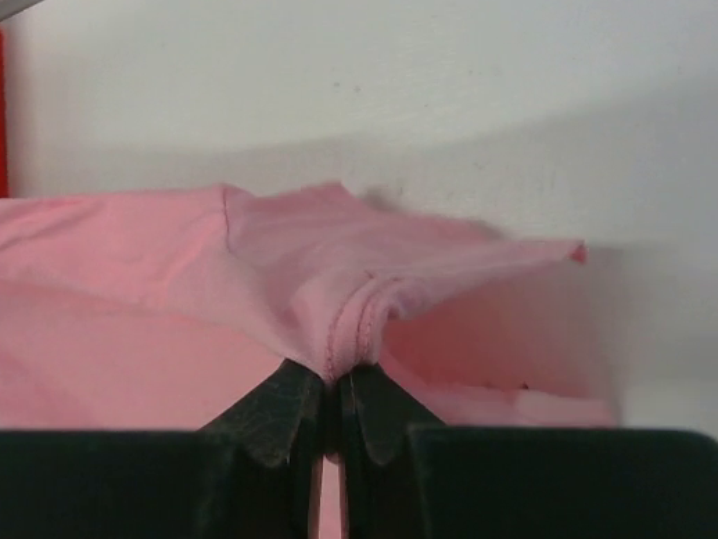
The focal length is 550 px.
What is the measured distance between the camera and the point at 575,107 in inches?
12.41

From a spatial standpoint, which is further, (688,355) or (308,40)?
(308,40)

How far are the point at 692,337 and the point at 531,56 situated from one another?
7.15 inches

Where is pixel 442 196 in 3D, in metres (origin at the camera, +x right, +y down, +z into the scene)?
(0.053, -0.047, 0.349)

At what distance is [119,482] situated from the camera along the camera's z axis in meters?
0.031

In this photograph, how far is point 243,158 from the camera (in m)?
0.418

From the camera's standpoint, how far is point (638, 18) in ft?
0.991

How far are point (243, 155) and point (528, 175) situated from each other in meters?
0.213

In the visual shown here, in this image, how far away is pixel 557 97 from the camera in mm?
319

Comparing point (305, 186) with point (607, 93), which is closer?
point (607, 93)

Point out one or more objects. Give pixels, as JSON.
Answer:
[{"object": "pink shirt", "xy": [110, 290]}]

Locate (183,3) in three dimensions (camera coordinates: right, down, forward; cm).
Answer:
(-14.6, -22.1, 44.8)

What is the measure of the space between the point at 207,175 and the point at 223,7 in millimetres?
133

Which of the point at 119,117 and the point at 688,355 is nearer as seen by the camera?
the point at 688,355

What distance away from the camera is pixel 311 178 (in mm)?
391

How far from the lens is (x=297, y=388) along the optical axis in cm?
9.8

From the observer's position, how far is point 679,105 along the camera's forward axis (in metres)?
0.292

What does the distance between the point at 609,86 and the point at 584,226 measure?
79 mm
